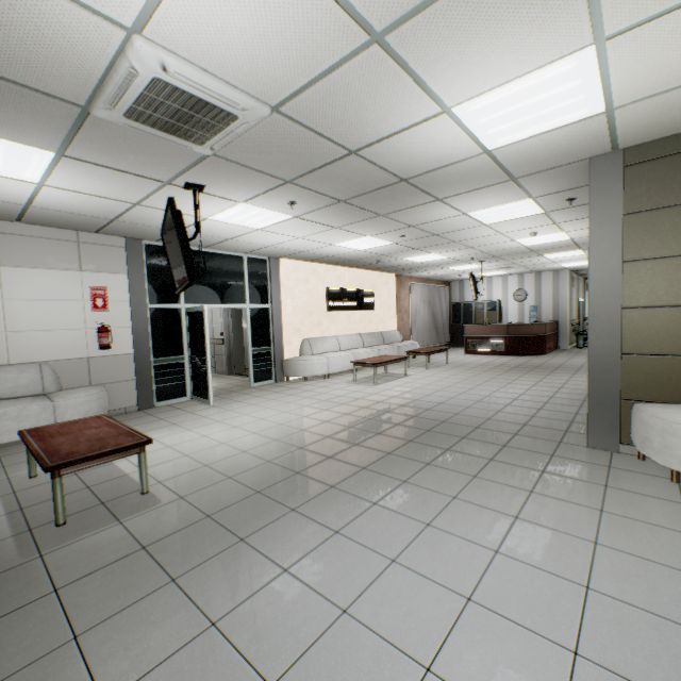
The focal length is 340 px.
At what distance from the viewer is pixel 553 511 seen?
274 centimetres

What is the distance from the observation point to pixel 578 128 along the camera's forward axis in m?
3.16

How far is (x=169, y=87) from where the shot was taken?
7.64 feet

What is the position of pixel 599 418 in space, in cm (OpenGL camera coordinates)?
(296, -89, -388)

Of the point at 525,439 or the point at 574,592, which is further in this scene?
the point at 525,439

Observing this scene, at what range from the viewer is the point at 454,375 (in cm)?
912

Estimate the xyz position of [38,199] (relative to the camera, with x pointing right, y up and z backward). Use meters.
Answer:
(-3.87, 1.81, -4.37)

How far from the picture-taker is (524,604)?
6.16ft

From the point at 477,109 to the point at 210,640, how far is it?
4018 mm

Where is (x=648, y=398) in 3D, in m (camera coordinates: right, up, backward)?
(3.28, -0.62, -3.62)

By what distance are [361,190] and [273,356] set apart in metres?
5.49

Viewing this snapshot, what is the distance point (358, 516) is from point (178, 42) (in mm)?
3479

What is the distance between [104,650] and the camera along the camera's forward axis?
171 centimetres

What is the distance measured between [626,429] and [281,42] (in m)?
4.80

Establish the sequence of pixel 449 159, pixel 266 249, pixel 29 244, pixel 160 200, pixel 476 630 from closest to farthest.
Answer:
pixel 476 630, pixel 449 159, pixel 160 200, pixel 29 244, pixel 266 249

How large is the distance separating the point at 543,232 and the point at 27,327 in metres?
9.69

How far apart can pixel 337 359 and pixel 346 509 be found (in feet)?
21.9

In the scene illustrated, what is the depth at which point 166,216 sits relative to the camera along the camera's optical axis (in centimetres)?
388

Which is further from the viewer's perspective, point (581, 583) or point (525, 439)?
point (525, 439)

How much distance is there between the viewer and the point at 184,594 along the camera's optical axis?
2.04m

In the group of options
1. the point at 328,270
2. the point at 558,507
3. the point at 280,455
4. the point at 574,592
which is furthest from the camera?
the point at 328,270

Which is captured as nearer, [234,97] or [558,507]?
[234,97]

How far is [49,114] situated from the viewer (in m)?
2.66
